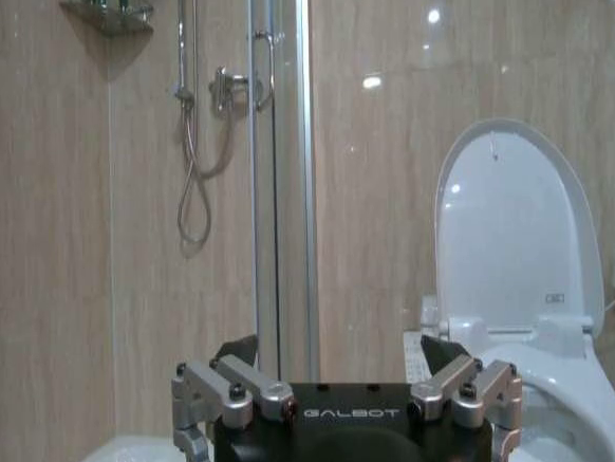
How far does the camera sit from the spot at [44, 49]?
The spot at [44, 49] sits about 47.2in away.
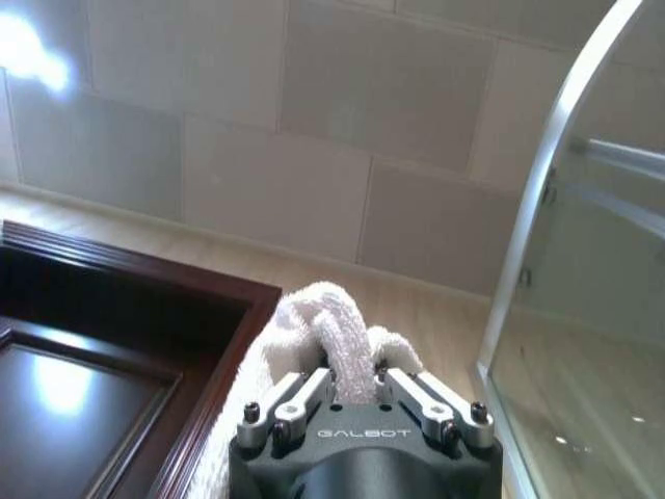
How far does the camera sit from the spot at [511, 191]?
The spot at [511, 191] sits about 41.4in away.
